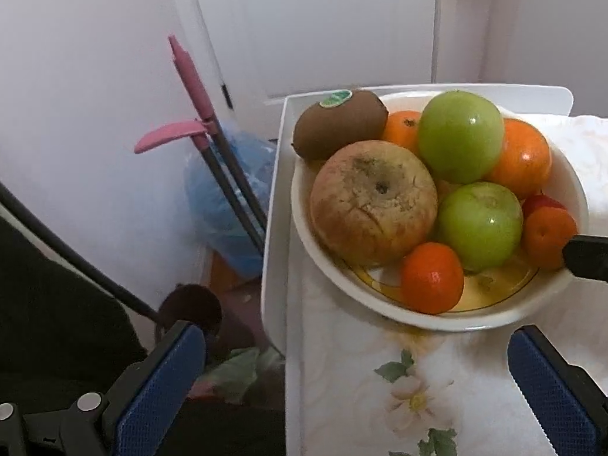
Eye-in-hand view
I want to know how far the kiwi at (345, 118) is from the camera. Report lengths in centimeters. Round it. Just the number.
21
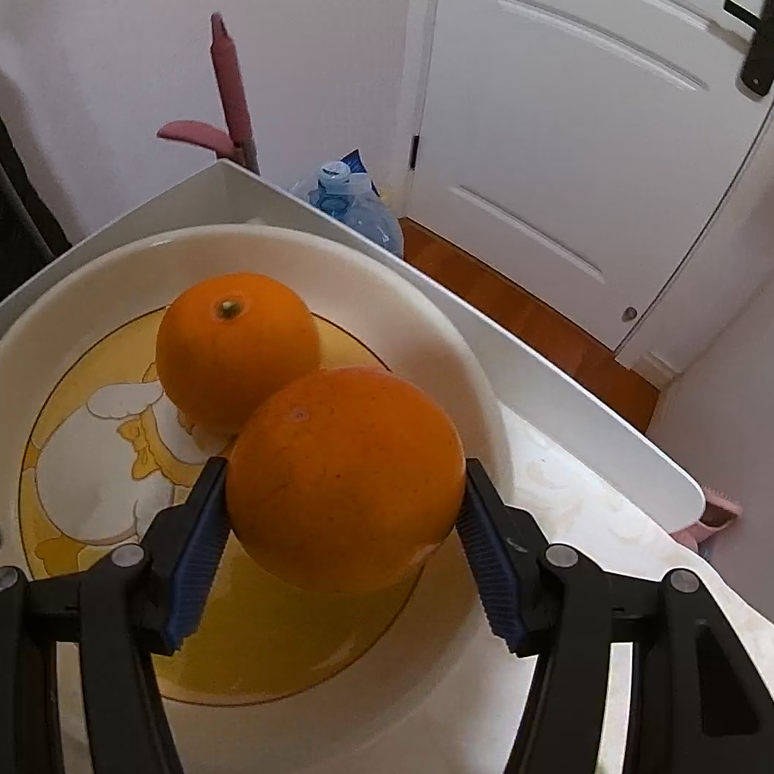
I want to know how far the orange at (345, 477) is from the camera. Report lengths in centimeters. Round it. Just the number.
9
